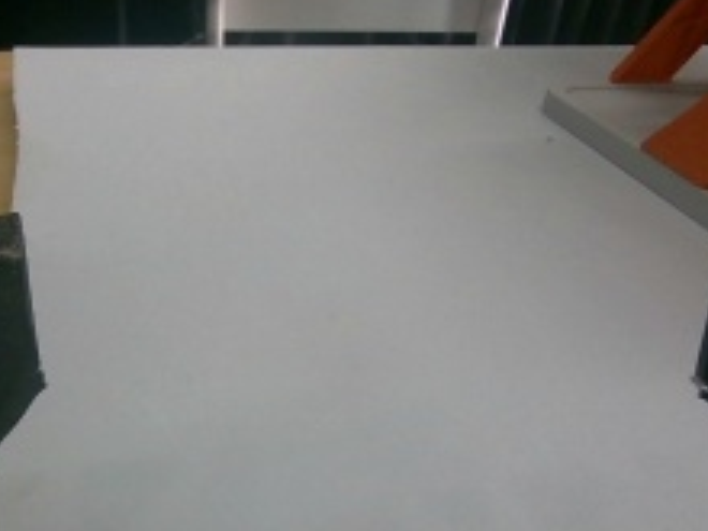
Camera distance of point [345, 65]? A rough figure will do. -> 404 millimetres.
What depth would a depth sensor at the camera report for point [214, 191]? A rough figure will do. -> 264 millimetres.
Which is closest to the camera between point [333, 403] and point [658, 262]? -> Point [333, 403].
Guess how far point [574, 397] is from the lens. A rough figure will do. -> 196 millimetres.
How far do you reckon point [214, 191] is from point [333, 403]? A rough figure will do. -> 114 millimetres.
